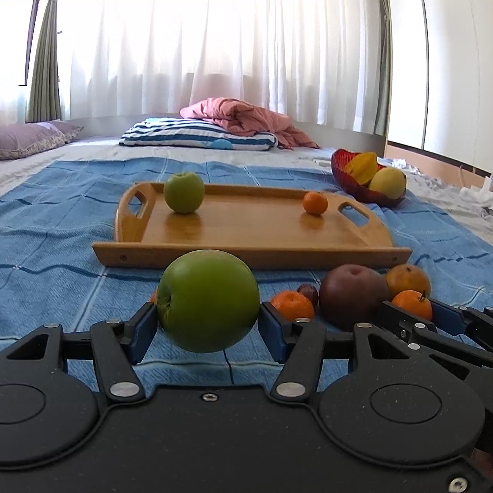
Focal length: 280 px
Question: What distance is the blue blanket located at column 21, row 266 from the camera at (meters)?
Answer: 0.26 meters.

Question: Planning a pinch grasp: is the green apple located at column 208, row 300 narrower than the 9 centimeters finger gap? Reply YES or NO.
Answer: YES.

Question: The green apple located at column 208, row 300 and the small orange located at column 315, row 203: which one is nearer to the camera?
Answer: The green apple.

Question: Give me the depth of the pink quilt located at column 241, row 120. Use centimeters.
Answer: 118 centimeters.

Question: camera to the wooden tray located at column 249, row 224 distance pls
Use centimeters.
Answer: 39 centimeters.

